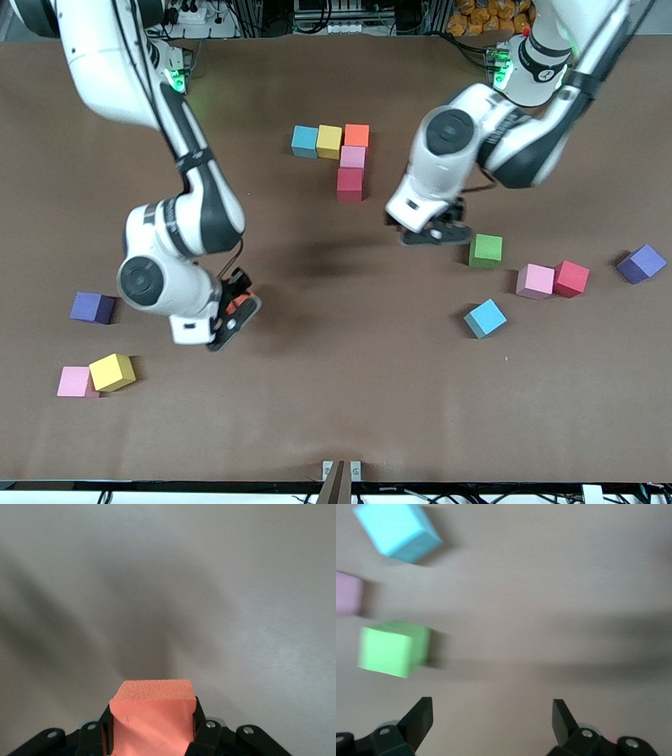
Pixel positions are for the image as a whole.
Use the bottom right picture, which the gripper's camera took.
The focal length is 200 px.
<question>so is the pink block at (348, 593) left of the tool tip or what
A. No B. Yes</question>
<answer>B. Yes</answer>
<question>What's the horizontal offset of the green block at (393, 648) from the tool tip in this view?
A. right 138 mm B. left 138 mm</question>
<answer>B. left 138 mm</answer>
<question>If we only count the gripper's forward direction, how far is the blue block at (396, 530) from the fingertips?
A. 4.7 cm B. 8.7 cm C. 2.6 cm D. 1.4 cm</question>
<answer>B. 8.7 cm</answer>
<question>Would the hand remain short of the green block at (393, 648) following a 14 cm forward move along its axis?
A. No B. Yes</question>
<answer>A. No</answer>
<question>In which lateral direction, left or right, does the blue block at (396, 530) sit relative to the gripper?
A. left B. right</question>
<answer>A. left</answer>
